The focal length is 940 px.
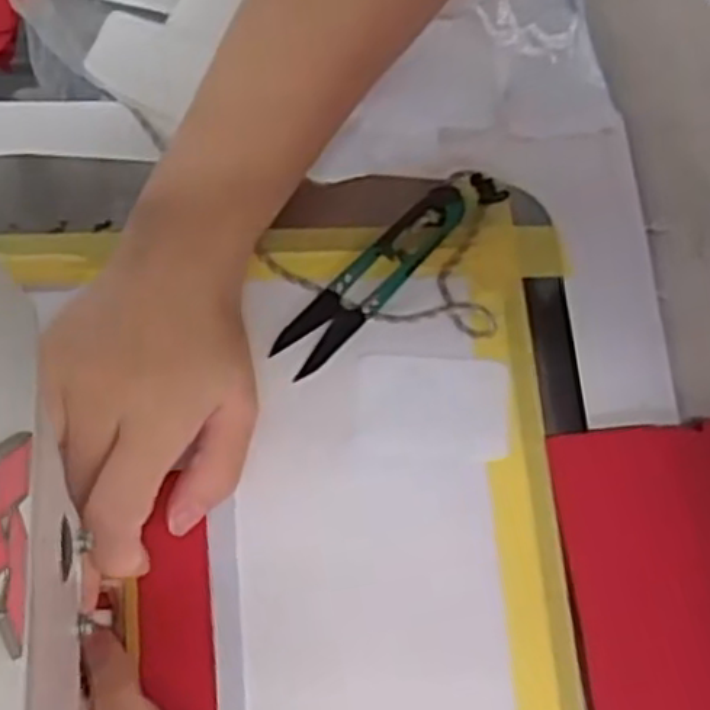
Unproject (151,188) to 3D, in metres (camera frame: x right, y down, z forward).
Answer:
(-0.078, -0.064, 0.361)

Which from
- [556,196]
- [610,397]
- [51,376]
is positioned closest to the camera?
[51,376]

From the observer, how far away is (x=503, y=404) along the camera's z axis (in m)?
0.385

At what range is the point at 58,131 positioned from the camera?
412mm

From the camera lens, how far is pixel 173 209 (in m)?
0.353

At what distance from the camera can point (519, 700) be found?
0.338 meters

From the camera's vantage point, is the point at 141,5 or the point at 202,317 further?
the point at 141,5

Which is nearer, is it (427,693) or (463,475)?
(427,693)

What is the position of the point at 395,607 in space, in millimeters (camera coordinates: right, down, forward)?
(15, 96, 352)

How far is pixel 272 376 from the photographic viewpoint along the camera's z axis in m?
0.378

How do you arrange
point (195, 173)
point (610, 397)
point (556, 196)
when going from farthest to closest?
point (556, 196), point (610, 397), point (195, 173)

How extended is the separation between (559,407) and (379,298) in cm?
8.5

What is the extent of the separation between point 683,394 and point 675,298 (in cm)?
4.6

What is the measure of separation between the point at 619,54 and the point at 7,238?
0.989ft

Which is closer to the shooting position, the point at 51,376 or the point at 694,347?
the point at 51,376

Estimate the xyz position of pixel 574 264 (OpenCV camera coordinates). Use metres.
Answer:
(0.093, -0.038, 0.418)

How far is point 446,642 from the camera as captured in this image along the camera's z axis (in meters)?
0.347

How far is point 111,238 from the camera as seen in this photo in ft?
1.294

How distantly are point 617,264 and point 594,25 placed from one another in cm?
12.8

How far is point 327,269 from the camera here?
0.400 metres

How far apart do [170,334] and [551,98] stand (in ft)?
0.714

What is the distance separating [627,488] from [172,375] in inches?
7.24

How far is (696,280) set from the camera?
1.450ft
